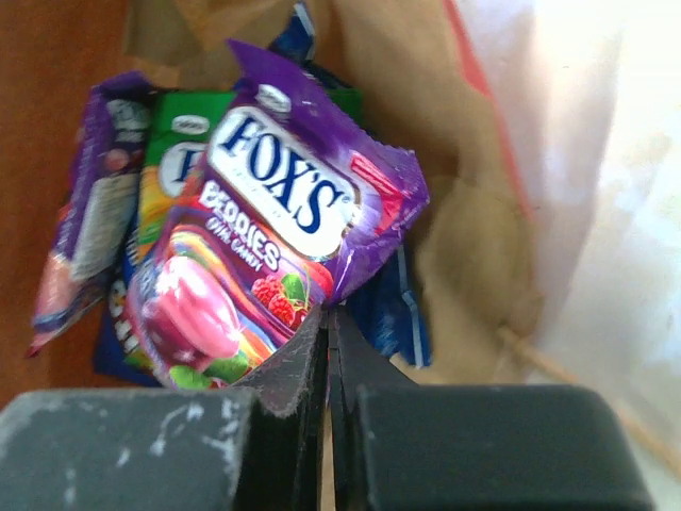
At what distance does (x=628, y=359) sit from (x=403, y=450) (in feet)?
0.33

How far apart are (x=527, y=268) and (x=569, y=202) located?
0.90 inches

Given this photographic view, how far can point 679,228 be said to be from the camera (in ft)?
0.32

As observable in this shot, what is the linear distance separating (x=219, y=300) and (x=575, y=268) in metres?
0.12

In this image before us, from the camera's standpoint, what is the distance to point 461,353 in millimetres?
144

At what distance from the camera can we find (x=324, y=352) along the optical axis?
10.4 cm

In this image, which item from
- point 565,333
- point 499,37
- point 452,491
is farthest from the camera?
point 499,37

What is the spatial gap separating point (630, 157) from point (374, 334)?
3.95 inches

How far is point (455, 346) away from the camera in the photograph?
0.15 metres

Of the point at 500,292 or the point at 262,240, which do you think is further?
the point at 262,240

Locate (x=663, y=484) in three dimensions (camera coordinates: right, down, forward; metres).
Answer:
(0.076, 0.053, 0.097)

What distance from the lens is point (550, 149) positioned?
125 millimetres

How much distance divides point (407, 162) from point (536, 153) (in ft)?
0.13

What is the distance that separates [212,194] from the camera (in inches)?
6.53

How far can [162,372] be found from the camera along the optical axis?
17.6cm

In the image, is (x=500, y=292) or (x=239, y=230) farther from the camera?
(x=239, y=230)

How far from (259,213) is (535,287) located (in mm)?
98

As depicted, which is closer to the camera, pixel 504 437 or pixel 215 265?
pixel 504 437

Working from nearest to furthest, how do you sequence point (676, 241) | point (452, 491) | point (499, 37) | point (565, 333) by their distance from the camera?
point (452, 491) < point (676, 241) < point (565, 333) < point (499, 37)

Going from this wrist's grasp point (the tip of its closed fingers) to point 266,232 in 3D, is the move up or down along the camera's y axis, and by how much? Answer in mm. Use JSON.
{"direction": "up", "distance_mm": 30}

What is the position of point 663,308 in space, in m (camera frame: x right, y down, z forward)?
(0.077, 0.012, 0.098)

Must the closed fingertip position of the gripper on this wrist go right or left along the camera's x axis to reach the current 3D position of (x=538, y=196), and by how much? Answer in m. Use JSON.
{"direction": "right", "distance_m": 0.065}

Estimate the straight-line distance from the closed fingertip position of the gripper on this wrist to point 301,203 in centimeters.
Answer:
4.1

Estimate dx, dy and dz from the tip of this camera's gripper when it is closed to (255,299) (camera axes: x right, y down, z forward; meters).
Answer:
(-0.028, -0.005, 0.007)

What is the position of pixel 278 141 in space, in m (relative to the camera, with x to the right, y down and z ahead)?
(-0.023, -0.044, 0.155)

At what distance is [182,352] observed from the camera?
16.9cm

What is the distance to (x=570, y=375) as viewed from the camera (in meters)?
0.12
